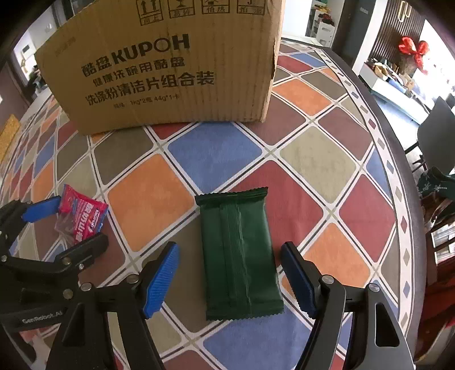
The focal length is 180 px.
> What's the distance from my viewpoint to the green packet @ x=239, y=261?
10.7 cm
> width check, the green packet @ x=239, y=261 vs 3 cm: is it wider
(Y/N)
Y
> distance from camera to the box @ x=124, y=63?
8.8 cm
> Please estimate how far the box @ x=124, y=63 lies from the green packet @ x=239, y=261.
17.1 cm
